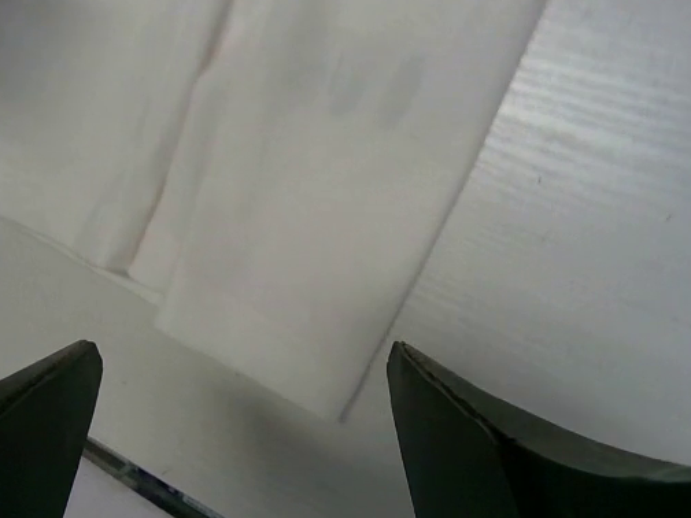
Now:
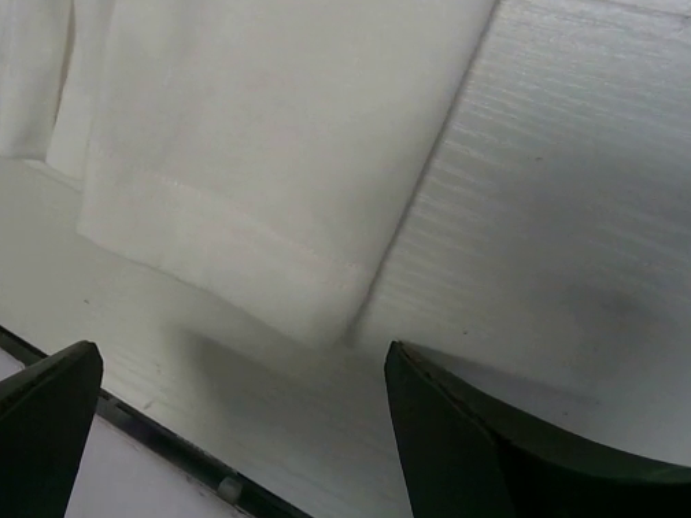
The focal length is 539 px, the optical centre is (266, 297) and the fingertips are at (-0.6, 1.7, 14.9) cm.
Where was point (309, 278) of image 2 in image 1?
[319, 368]
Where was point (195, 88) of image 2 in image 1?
[254, 239]
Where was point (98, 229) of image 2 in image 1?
[172, 324]
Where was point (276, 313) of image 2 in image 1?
[294, 389]
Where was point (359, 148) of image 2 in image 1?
[361, 289]
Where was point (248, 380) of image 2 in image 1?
[260, 449]
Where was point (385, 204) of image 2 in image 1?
[375, 325]
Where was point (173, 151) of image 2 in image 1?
[233, 277]
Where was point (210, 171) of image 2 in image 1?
[258, 293]
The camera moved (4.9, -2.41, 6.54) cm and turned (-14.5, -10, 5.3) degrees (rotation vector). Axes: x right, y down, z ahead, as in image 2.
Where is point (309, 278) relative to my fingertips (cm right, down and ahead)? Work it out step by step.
Same point in image 1: (319, 368)
Lens distortion: small
Corrected for the turn = (319, 368) rotated by (14.5, 10, -5.3) degrees = (417, 221)
Parallax in x = 417 - 309 = 108 px
Pixels from centre = 417 - 266 = 151 px
Depth = (focal length × move right - pixels from centre × move ahead) / parallax = (539 × 4.9 - 151 × 6.54) / 108 = (2641.1 - 987.54) / 108 = 1653.56 / 108 = 15.3 cm
Right of the camera = (x - centre x) × depth / focal length = (309 - 266) × 15.3 / 539 = 1.2 cm
Down from the camera = (y - centre y) × depth / focal length = (278 - 297) × 15.3 / 539 = -0.5 cm
Offset = (right, down, depth) - fingertips = (1.2, -0.5, 15.3) - (-0.6, 1.7, 14.9) = (1.8, -2.2, 0.4) cm
Between the fingers? no
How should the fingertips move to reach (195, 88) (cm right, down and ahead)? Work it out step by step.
Same point in image 1: (254, 239)
Lens distortion: small
Corrected for the turn = (254, 239) rotated by (14.5, 10, -5.3) degrees = (339, 89)
Parallax in x = 339 - 195 = 144 px
Pixels from centre = 339 - 266 = 73 px
Depth = (focal length × move right - pixels from centre × move ahead) / parallax = (539 × 4.9 - 73 × 6.54) / 144 = (2641.1 - 477.42) / 144 = 2163.68 / 144 = 15.0 cm
Right of the camera = (x - centre x) × depth / focal length = (195 - 266) × 15.0 / 539 = -2.0 cm
Down from the camera = (y - centre y) × depth / focal length = (88 - 297) × 15.0 / 539 = -5.8 cm
Offset = (right, down, depth) - fingertips = (-2.0, -5.8, 15.0) - (-0.6, 1.7, 14.9) = (-1.4, -7.5, 0.1) cm
Between the fingers? no
